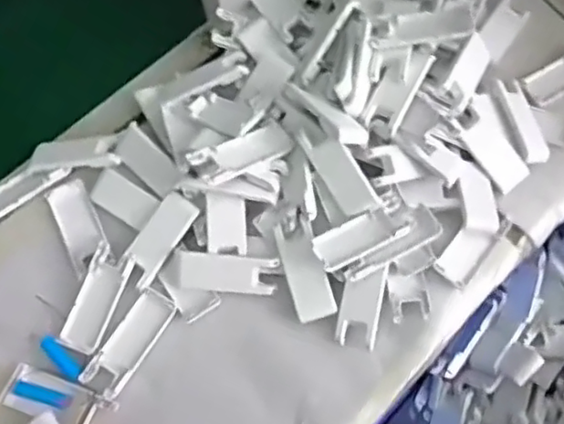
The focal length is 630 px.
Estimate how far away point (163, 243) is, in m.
0.640
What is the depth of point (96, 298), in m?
0.622
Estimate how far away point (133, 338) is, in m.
0.617
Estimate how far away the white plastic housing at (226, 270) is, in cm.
63.8
